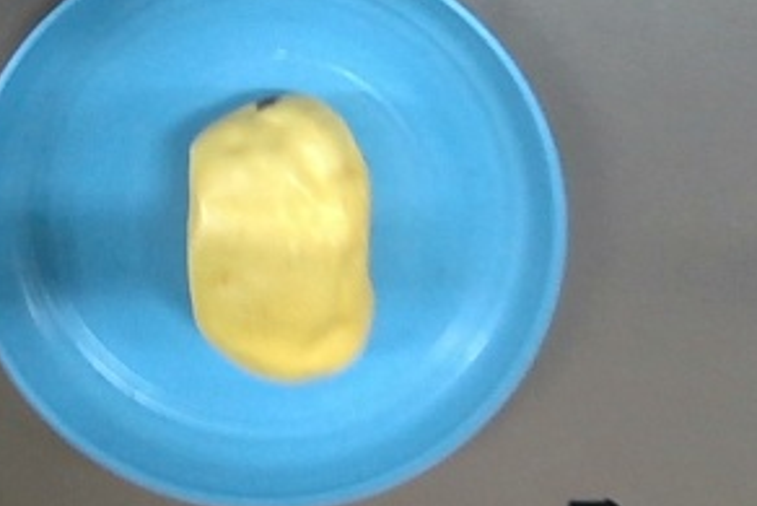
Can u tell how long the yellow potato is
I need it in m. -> 0.086 m
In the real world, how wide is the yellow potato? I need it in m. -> 0.054 m
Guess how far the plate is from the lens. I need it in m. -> 0.324 m
